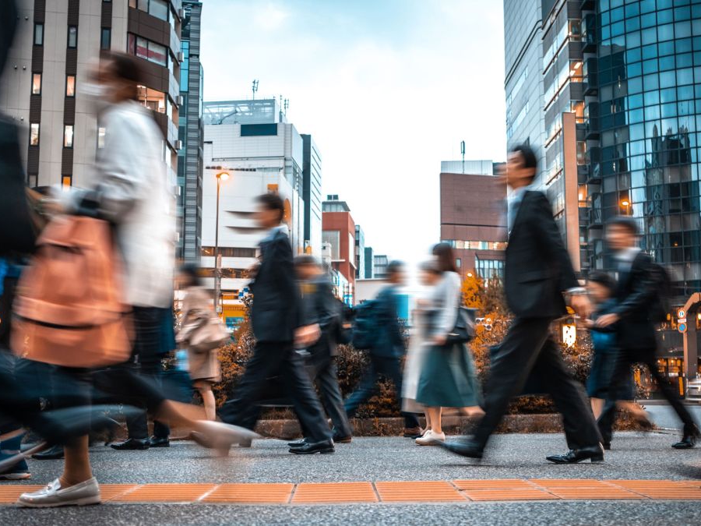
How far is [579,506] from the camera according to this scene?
137 inches

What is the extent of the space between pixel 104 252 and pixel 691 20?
68.8 m

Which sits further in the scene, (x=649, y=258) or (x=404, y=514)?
(x=649, y=258)

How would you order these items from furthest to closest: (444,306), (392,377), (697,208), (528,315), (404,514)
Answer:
(697,208), (392,377), (444,306), (528,315), (404,514)

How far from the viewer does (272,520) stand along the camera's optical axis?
3.19m

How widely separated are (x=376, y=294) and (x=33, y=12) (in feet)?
151

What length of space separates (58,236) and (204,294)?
470 centimetres

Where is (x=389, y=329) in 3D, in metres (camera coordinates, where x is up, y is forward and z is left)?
(-0.70, 8.60, -0.41)

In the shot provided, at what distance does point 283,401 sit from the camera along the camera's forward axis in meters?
6.95

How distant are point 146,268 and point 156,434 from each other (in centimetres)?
447

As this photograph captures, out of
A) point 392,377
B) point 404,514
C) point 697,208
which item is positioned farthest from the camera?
point 697,208

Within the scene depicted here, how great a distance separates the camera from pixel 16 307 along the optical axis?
3159 mm

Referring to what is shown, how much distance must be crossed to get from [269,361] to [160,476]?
122cm

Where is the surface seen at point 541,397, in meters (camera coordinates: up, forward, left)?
(-1.64, 10.00, -2.34)

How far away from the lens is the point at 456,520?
3195 millimetres

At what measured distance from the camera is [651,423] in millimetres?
9248

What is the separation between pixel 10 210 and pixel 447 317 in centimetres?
515

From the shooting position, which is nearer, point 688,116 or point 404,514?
point 404,514

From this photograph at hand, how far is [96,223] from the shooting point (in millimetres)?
3086

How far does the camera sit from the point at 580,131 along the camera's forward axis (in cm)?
6789

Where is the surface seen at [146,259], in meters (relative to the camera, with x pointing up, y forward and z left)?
(0.01, 3.58, 0.90)

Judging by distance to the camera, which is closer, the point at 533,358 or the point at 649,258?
the point at 533,358

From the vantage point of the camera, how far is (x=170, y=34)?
175ft
